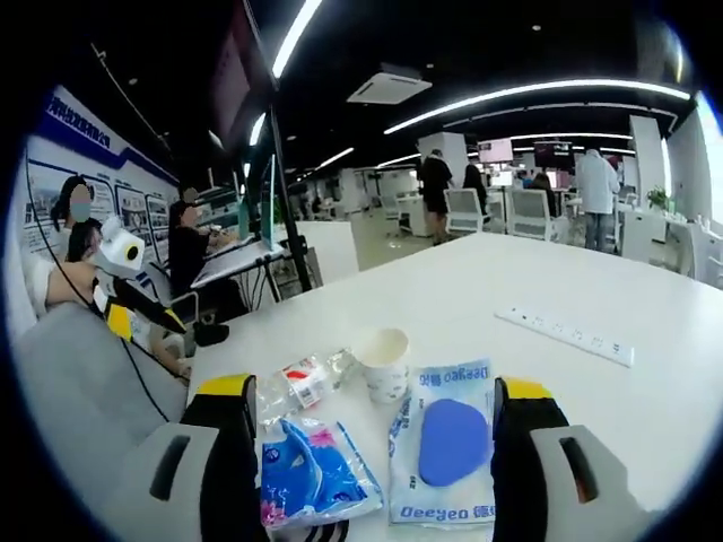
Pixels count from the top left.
Please report the distance between the lens and the point at (358, 299). Answer in m. Just the number.
=> 0.58
In the actual world, the point at (375, 203) is how far from the point at (566, 193) in m? Just the number.
=> 3.93
From this vantage point, how far off is the point at (494, 309) in m? Just the number.
=> 0.43
The point at (459, 385) and the point at (455, 234): how much farther off is the second one in m? Just the number.
=> 2.48
